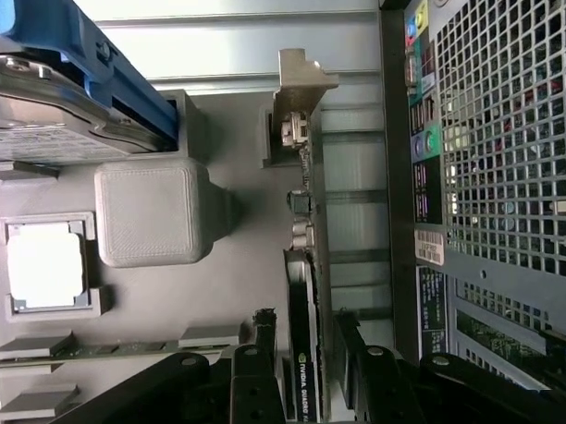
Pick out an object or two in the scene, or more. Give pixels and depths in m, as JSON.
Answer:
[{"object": "silver bracket", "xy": [301, 83], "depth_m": 0.118}, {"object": "blue carrier", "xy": [79, 46], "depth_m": 0.093}, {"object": "processor chip", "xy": [46, 266], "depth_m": 0.218}, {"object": "gpu", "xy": [302, 231], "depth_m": 0.170}, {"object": "raised grey block", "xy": [149, 213], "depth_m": 0.096}]

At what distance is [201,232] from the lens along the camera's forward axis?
99 millimetres

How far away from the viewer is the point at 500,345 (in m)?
0.16

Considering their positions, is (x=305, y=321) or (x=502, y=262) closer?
(x=502, y=262)

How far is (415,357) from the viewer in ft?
0.75

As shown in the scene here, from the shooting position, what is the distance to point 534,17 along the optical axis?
0.12 m

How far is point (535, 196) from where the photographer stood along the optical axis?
12.2cm

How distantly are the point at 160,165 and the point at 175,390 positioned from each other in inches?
2.23

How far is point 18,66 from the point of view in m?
0.09

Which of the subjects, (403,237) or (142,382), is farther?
(403,237)

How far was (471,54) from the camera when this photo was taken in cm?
15.6

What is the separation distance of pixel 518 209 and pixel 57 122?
168 mm

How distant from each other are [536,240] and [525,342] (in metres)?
0.04

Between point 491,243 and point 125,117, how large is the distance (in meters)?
0.16

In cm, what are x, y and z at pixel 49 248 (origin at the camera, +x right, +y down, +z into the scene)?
(-14.1, 2.2, 21.9)

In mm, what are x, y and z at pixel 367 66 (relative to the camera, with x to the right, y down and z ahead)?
(56, -97, 242)

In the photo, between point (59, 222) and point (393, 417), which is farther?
point (59, 222)

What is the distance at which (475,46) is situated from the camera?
0.15 metres
